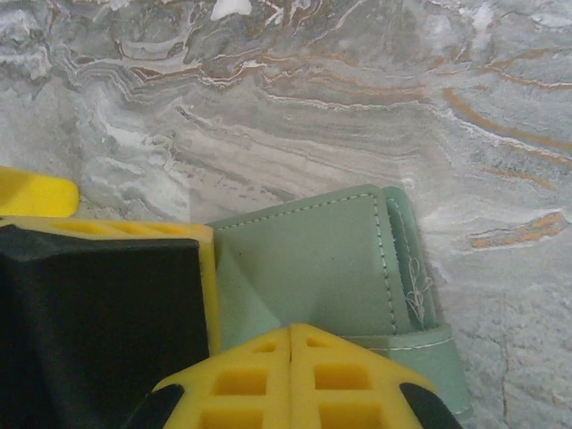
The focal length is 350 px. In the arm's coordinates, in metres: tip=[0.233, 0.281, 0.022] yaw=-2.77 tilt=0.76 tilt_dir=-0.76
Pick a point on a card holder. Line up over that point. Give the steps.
Card holder: pixel (313, 259)
Where the gripper would land: (303, 342)
Offset right in the image ≈ 0.006 m
Offset up in the image ≈ 0.023 m
Image right, in the arm's axes = (cos(yaw), sin(yaw)) = (cos(-2.77), sin(-2.77)) = (-0.932, -0.363)
Image up, in the arm's axes = (-sin(yaw), cos(yaw)) = (0.363, -0.932)
Move = offset right * image right + offset up * image up = 0.006 * (-0.932, -0.363) + 0.023 * (0.363, -0.932) = (0.003, -0.024) m
Goal = tip + move = (0.233, 0.281) + (0.003, -0.024) = (0.236, 0.257) m
Length of the move = sqrt(0.003^2 + (-0.024)^2) = 0.024 m
Lined up before moving (within 0.02 m)? 0.024 >= 0.02, so no
